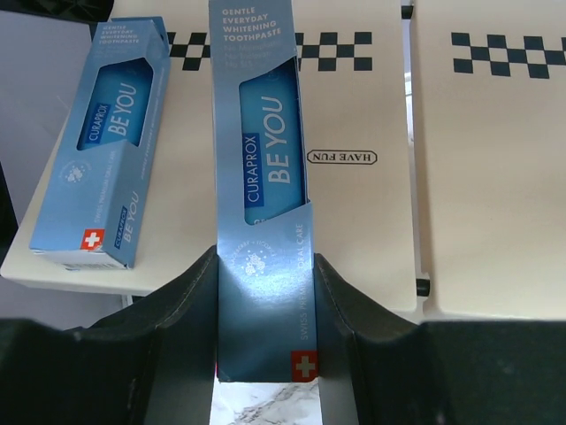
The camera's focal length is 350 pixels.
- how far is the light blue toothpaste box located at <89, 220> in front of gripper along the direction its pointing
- Approximately 2.3 cm.
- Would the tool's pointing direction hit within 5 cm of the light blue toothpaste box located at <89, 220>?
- No
